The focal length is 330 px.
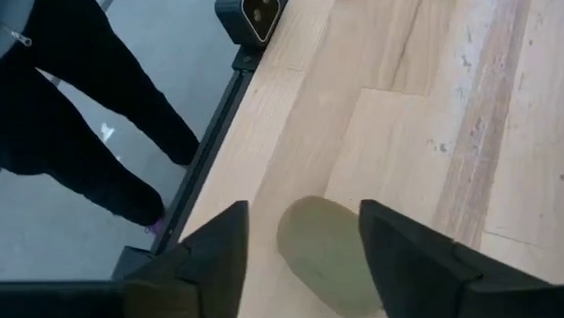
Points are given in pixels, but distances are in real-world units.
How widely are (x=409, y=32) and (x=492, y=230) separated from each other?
0.15 metres

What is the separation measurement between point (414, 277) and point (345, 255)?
98mm

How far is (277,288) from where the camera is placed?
21.2cm

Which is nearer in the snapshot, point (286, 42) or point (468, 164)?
point (468, 164)

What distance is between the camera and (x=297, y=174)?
9.33 inches

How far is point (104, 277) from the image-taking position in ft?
4.13

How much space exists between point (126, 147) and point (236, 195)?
55.00 inches

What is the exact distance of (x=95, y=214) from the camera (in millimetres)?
1381

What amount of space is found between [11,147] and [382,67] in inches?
28.09

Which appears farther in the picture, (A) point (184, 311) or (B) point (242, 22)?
(B) point (242, 22)

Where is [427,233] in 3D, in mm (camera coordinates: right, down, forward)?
(35, 18, 81)

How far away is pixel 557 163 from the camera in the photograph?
0.637 ft

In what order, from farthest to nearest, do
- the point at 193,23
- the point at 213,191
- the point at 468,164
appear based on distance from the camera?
the point at 193,23, the point at 213,191, the point at 468,164

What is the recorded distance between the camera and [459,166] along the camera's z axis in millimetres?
208

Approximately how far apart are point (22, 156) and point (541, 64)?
827mm

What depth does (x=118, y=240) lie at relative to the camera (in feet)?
4.27

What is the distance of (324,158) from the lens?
23.6 cm

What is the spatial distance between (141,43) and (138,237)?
1.03m

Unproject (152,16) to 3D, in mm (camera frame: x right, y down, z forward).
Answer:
(-710, -774, 1779)

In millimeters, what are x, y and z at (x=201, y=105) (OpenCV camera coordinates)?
(-354, -235, 1441)

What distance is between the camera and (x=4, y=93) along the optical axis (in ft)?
1.88

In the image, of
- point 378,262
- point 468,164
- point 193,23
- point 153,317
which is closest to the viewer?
point 153,317
